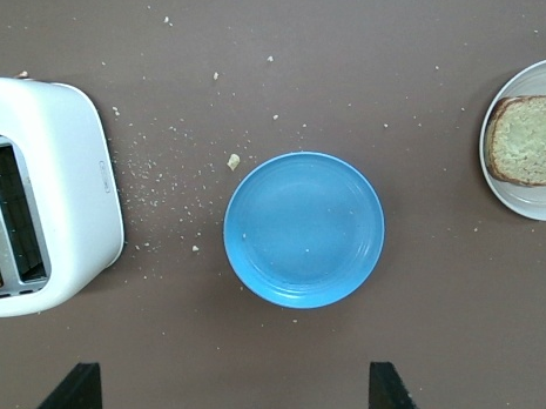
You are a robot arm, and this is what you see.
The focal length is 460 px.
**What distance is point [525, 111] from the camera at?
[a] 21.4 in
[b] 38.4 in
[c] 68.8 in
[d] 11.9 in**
[a] 21.4 in

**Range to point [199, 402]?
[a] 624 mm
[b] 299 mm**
[a] 624 mm

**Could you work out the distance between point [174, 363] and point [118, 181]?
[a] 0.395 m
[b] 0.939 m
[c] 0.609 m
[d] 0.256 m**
[d] 0.256 m

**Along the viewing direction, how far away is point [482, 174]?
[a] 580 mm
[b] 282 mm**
[a] 580 mm

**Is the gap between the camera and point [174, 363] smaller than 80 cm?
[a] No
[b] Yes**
[b] Yes

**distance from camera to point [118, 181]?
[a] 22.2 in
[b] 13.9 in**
[a] 22.2 in

